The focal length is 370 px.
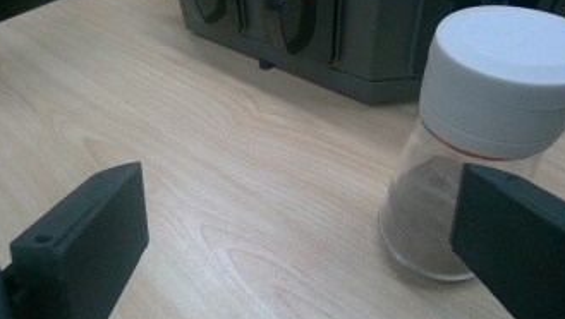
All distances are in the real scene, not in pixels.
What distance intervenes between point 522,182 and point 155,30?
0.49 m

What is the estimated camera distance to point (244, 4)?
1.166 ft

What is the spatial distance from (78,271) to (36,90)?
41.8 centimetres

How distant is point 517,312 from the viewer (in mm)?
82

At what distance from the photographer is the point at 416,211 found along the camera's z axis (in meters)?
0.19

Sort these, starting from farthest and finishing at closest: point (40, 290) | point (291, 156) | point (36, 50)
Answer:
point (36, 50)
point (291, 156)
point (40, 290)

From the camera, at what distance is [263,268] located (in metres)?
0.23

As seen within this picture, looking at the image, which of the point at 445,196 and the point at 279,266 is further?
the point at 279,266

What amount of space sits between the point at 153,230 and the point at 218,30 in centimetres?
24.9

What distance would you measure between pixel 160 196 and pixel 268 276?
10.6 centimetres

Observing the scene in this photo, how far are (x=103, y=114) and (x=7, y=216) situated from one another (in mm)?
127

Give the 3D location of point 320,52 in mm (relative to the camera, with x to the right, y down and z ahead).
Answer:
(32, -92, 323)

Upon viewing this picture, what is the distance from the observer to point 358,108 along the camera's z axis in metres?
0.34

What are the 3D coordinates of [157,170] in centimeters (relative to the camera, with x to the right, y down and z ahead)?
(-10.1, 0.9, 29.7)

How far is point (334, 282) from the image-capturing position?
0.22 meters

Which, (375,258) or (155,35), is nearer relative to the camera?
(375,258)

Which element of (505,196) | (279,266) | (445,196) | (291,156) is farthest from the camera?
(291,156)

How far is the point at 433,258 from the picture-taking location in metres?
0.20

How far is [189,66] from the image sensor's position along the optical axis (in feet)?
1.34

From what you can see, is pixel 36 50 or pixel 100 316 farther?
pixel 36 50

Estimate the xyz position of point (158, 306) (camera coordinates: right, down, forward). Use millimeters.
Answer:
(-73, 86, 217)

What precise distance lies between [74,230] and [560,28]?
0.577 feet

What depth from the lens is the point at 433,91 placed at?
0.15 m
